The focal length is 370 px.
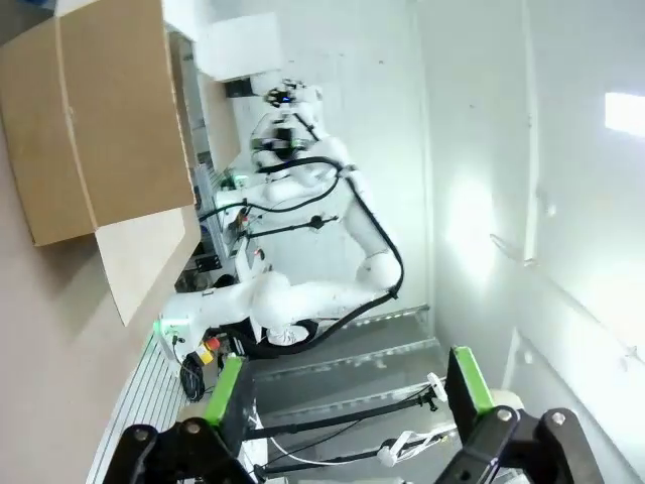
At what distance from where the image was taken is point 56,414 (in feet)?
0.963

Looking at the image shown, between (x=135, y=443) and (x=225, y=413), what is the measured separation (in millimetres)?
30

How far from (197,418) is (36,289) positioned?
34.6 cm

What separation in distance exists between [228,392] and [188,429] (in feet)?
0.071

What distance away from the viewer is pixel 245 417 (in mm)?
119

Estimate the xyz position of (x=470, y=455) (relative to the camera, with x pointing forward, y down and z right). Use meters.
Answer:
(0.074, 0.050, 0.036)

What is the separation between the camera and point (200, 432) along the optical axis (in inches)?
3.56

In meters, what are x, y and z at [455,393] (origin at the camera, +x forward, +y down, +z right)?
(0.121, 0.053, 0.048)

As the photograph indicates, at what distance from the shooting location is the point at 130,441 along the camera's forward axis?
3.27 inches

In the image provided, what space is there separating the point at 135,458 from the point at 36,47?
0.357 meters

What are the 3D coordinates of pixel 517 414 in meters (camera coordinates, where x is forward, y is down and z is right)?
(0.087, 0.048, 0.056)

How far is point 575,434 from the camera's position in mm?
71

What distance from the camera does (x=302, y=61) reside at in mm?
2129

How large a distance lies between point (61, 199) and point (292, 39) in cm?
216.7

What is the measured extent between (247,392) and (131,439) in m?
0.050

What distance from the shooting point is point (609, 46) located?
1.119m

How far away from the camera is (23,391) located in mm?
257

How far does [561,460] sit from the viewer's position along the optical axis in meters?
0.066
